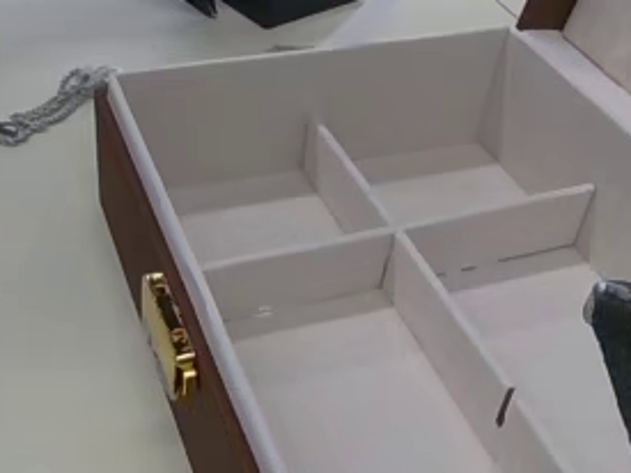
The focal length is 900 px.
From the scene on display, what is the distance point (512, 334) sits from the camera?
302 mm

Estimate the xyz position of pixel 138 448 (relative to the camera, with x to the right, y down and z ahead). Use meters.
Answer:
(-0.051, 0.062, 0.257)

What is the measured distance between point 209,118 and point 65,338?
0.095 meters

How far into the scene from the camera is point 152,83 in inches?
12.01

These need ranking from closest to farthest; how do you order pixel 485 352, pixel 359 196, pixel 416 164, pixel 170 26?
pixel 485 352 → pixel 359 196 → pixel 416 164 → pixel 170 26

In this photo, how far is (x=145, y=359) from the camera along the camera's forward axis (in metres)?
0.282

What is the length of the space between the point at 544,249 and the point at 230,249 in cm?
11.3

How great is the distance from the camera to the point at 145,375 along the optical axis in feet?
0.910

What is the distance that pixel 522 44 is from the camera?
1.152 ft

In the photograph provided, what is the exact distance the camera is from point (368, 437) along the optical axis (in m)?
0.266

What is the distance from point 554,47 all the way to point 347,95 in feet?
0.268

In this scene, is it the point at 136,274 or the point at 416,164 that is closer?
the point at 136,274

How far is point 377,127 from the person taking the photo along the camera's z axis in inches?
14.09

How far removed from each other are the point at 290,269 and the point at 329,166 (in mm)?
62

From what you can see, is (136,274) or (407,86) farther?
(407,86)

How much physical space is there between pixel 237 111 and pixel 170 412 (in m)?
0.116

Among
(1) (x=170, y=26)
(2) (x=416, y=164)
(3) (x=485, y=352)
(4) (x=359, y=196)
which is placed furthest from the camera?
(1) (x=170, y=26)

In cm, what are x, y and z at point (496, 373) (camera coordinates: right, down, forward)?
(5.0, 3.8, 25.7)

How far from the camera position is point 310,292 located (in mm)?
296

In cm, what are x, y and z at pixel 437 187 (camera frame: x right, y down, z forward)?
(4.7, -1.9, 35.7)

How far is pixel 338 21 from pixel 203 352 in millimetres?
280

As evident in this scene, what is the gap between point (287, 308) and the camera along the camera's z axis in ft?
0.972

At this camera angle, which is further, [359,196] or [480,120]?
[480,120]
